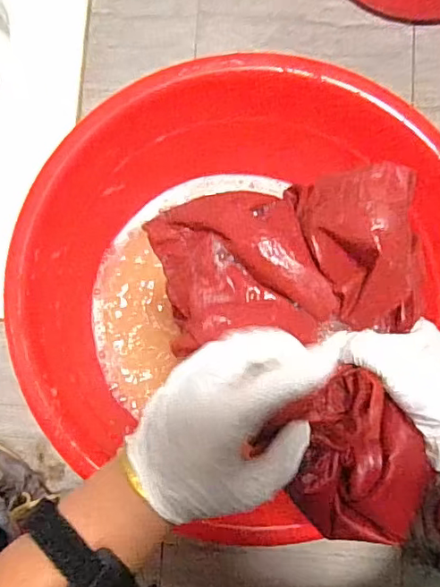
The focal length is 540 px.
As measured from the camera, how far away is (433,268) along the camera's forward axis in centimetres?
61.0

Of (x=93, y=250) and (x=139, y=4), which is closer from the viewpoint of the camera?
(x=93, y=250)

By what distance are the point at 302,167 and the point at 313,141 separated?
3.9 centimetres

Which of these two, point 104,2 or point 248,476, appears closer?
point 248,476

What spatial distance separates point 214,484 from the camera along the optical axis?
11.57 inches

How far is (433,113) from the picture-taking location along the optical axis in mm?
776

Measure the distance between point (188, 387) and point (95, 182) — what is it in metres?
0.349

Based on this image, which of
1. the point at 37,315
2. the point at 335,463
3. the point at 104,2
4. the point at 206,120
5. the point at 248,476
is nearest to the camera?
the point at 248,476

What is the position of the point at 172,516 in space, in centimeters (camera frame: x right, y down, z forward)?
(-2.9, 13.1, 30.3)

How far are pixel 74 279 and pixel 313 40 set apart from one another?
453 mm

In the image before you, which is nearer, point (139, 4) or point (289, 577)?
point (289, 577)

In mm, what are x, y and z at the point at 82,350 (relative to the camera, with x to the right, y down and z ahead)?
(-161, 68, 615)

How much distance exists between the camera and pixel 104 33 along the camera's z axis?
772 mm

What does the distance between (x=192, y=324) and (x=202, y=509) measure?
11.2 cm

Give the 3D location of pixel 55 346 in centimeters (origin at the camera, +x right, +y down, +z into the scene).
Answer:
(-17.3, 5.8, 55.2)

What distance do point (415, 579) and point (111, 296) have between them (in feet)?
1.661

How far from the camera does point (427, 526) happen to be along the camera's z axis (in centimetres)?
59.2

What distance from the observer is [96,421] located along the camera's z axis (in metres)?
0.558

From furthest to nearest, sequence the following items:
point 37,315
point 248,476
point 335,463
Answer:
point 37,315
point 335,463
point 248,476

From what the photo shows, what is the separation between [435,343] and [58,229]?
37.8 centimetres

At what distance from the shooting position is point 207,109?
59.9 cm

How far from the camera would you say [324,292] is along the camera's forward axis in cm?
35.3

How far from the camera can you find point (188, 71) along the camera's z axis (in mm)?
574
